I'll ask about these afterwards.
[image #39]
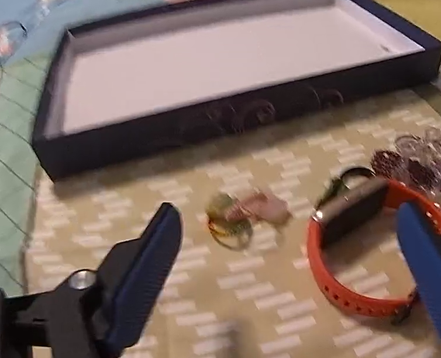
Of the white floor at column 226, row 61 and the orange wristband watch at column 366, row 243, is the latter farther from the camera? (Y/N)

N

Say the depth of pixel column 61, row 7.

About 58.5 centimetres.

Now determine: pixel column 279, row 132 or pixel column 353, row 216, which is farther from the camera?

Pixel column 279, row 132 is deeper.

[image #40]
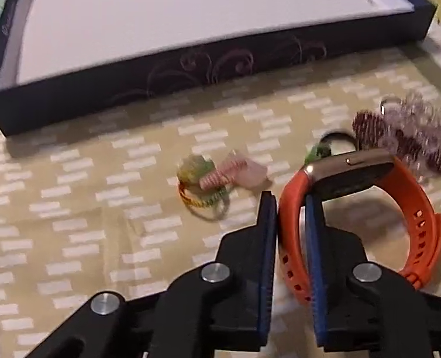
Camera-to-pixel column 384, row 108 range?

Approximately 18.8 centimetres.

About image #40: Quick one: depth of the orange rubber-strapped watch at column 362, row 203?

It's 15.6 centimetres away.

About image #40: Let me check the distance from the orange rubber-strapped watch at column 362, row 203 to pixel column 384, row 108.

That's roughly 6.8 centimetres.

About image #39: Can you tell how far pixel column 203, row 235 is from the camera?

Estimated at 17.5 centimetres.

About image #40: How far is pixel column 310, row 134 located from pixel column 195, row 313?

Close to 13.3 centimetres.

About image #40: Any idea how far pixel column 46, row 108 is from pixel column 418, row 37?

Around 25.4 centimetres, point to point.

